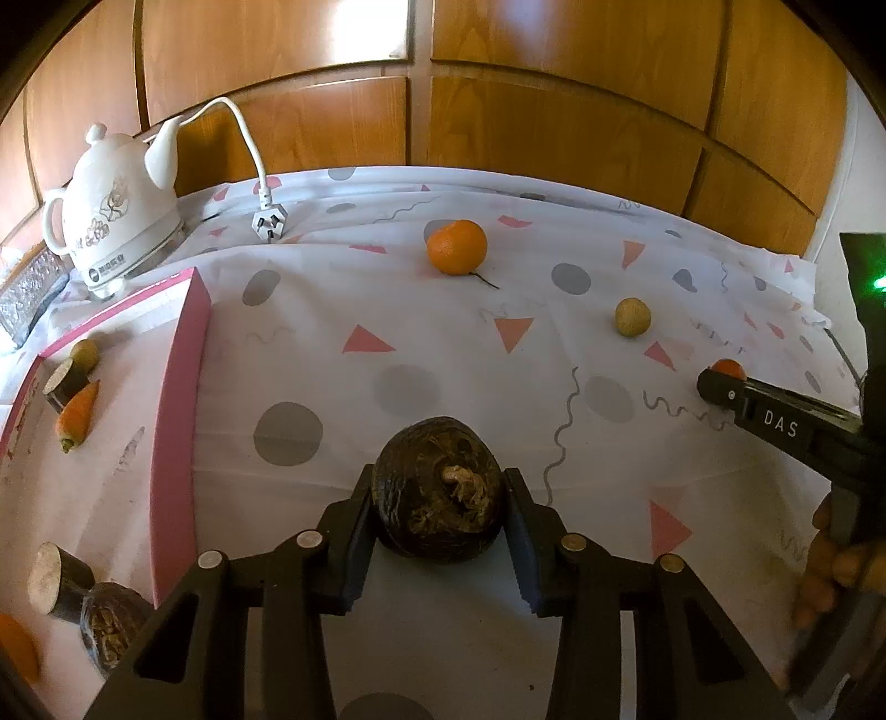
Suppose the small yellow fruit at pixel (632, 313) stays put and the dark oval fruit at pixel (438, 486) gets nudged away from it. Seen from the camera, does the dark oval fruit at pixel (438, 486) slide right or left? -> left
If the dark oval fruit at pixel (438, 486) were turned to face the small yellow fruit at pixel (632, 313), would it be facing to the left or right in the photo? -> right
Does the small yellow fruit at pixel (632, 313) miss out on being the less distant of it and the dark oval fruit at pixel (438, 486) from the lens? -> yes
